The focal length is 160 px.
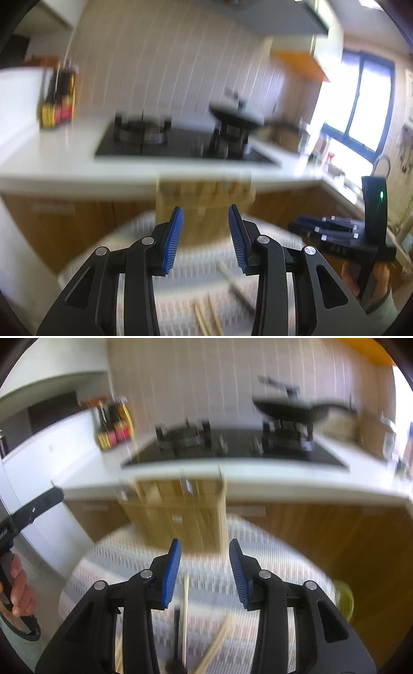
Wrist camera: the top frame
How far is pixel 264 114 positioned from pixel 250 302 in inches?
46.98

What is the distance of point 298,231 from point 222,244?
20.1cm

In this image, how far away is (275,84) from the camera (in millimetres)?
1015

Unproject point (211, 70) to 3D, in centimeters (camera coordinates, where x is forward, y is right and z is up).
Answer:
(79.4, 3.2, 59.2)

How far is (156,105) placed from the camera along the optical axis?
77.8cm

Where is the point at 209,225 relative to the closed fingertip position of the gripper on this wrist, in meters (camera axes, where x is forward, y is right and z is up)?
(0.157, 0.006, -0.068)

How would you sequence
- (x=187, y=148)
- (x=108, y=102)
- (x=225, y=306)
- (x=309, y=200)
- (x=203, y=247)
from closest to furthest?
(x=225, y=306), (x=203, y=247), (x=187, y=148), (x=108, y=102), (x=309, y=200)

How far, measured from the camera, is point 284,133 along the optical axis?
106.8 cm

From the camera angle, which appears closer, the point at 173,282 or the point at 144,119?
the point at 173,282

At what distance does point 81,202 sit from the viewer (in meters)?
0.276

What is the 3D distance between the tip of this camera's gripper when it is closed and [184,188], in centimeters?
17.9

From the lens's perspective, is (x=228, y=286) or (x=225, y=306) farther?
(x=228, y=286)

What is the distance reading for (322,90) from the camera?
1013 millimetres

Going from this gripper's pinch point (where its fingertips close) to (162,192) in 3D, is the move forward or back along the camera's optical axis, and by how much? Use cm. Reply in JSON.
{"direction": "forward", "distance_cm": 13.7}

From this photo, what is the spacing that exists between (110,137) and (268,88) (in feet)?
3.577

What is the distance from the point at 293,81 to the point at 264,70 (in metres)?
0.380

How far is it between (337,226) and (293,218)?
0.851 metres

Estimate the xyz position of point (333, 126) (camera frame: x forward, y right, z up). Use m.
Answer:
(1.137, 1.236, 0.442)

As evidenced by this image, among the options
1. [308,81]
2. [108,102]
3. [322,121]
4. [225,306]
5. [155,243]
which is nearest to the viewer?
[155,243]

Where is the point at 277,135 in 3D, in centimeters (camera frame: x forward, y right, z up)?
(113.3, 55.6, 28.1)

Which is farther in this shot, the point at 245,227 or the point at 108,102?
the point at 108,102

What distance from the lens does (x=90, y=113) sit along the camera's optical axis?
2.050 ft

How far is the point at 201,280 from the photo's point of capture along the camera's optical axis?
254mm

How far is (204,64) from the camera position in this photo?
758 millimetres

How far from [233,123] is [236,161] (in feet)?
0.598

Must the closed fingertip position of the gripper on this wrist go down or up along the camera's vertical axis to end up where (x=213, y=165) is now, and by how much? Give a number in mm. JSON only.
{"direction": "up", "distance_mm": 54}

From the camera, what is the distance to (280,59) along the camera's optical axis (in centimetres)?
90.0
